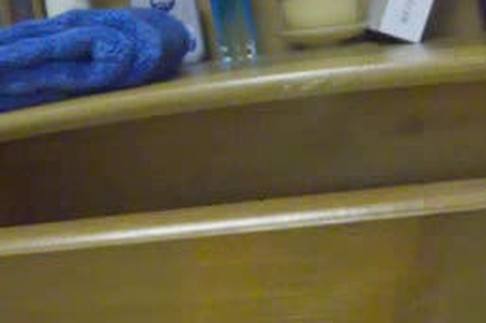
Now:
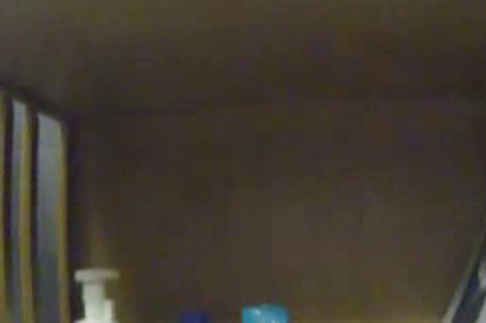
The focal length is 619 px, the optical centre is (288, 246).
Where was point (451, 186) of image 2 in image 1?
out of view
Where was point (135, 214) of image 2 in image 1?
out of view
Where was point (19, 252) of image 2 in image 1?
out of view
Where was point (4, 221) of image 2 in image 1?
out of view
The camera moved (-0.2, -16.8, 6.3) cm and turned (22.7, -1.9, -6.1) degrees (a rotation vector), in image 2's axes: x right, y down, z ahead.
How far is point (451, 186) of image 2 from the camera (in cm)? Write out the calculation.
Same point in image 1: out of view, so can't triangulate
Estimated depth ≈ 59.3 cm
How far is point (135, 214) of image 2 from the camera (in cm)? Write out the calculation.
Same point in image 1: out of view, so can't triangulate
Estimated depth ≈ 62.0 cm
